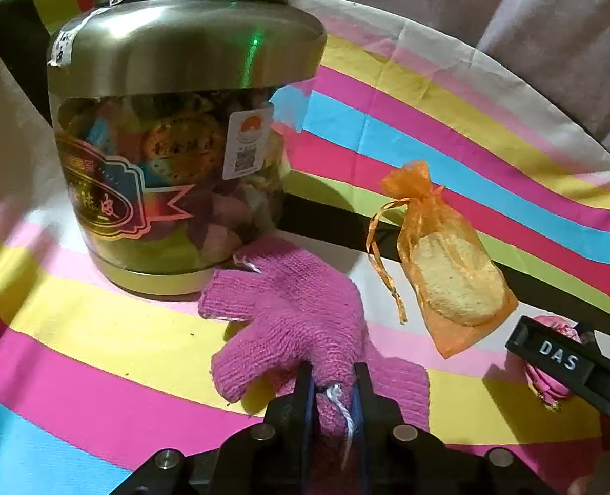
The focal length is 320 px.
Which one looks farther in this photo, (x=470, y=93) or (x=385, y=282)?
(x=470, y=93)

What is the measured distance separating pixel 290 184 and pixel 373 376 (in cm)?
18.5

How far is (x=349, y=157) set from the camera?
0.32m

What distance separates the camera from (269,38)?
9.3cm

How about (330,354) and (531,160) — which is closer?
(330,354)

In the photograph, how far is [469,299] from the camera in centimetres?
19.1

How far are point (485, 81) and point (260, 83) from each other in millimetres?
380

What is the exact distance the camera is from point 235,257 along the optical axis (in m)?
0.16

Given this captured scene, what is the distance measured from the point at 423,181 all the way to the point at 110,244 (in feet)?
0.69

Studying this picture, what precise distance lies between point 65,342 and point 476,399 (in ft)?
0.78

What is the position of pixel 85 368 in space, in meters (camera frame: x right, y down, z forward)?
(-0.112, 0.056, 0.122)

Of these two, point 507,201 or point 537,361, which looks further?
point 507,201

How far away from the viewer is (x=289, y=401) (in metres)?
0.09

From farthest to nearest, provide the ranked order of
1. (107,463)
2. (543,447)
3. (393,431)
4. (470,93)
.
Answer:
(470,93), (543,447), (107,463), (393,431)

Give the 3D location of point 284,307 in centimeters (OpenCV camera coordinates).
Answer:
(-0.8, 2.5, 12.7)

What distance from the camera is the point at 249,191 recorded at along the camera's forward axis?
14.3cm

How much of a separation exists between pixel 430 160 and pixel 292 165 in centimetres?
18.2

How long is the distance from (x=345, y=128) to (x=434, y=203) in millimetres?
162

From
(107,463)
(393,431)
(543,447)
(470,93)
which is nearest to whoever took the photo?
(393,431)

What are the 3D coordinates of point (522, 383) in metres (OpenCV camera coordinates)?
(0.152, 0.091, 0.167)

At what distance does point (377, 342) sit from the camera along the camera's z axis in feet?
0.56

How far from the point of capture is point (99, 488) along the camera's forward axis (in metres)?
0.08

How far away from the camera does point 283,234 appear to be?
0.713 ft
